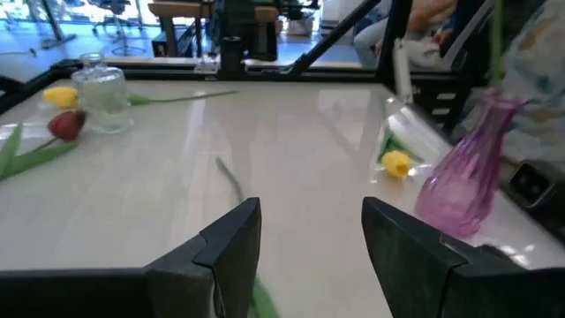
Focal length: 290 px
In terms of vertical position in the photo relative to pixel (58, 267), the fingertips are further up.
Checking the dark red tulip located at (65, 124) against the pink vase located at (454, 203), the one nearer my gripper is the pink vase.
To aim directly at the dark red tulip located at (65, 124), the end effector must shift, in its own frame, down.
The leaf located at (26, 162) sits 41.0 cm from the gripper's fingertips.
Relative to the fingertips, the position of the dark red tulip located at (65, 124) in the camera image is higher.
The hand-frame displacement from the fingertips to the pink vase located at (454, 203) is 16.1 cm right, 8.3 cm down and 16.1 cm forward.
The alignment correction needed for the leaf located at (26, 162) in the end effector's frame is 33.2 cm left and 6.4 cm down.
